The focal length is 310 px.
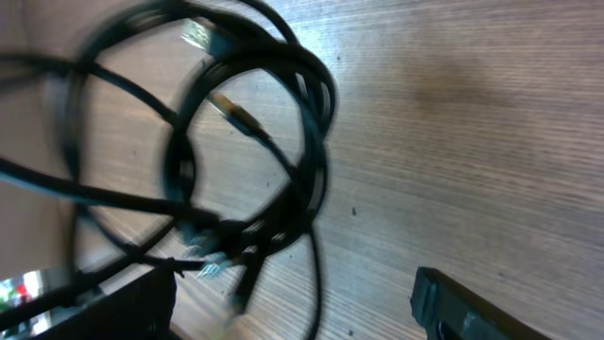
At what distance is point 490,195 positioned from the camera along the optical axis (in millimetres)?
195

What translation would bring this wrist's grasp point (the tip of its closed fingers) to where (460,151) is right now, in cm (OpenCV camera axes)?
(10.6, -4.6, 10.6)

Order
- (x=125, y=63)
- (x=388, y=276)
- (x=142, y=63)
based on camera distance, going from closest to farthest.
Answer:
(x=388, y=276) < (x=142, y=63) < (x=125, y=63)

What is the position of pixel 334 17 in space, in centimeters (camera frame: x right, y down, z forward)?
(2.7, -11.7, 23.4)

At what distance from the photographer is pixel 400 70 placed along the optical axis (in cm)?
21.3

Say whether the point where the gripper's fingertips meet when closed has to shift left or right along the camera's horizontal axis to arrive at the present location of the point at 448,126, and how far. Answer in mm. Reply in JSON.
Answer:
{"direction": "right", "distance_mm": 99}

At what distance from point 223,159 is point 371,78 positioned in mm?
191

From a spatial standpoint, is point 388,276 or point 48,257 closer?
point 388,276

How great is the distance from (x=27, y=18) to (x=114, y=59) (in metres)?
0.372

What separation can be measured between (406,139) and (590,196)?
0.105m

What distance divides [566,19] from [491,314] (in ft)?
0.576

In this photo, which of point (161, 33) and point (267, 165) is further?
point (161, 33)

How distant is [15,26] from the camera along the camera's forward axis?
635 mm

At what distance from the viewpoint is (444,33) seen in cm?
19.3

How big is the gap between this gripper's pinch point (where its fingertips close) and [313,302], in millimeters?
233

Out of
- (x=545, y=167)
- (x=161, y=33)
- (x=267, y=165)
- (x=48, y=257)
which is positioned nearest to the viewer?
(x=545, y=167)

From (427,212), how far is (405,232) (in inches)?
0.97

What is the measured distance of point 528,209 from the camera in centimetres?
18.4

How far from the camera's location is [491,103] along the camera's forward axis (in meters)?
0.185

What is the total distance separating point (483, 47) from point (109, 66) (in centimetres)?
49.7

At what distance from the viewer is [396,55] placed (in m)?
0.213

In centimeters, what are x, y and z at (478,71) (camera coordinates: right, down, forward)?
(11.0, -6.0, 18.6)

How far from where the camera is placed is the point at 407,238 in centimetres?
23.4

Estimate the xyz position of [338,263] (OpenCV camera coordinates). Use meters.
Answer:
(0.036, 0.085, 0.278)

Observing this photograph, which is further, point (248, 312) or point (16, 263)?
point (16, 263)

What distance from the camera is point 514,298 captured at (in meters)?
0.198

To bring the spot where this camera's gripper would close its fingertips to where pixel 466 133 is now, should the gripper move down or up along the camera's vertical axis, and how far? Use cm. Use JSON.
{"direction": "up", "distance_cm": 5.8}
